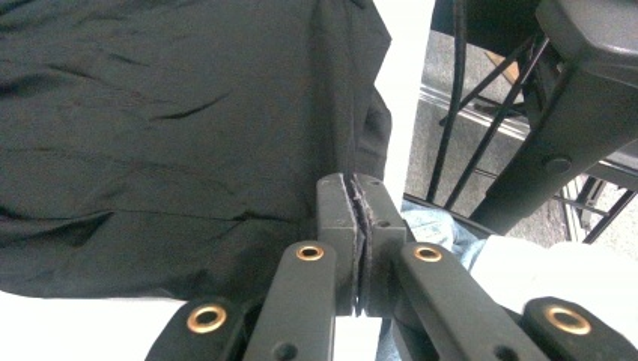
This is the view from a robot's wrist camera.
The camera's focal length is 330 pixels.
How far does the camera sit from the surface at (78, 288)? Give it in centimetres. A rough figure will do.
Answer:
It's roughly 11 centimetres from the lens.
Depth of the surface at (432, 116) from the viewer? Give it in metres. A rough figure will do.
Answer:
About 1.20 metres.
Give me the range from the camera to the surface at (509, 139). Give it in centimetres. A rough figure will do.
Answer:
Close to 126 centimetres.
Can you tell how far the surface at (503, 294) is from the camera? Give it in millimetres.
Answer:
About 255 millimetres.
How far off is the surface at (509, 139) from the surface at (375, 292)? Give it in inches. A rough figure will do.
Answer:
About 55 inches.
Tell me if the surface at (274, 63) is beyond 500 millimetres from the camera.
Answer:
no
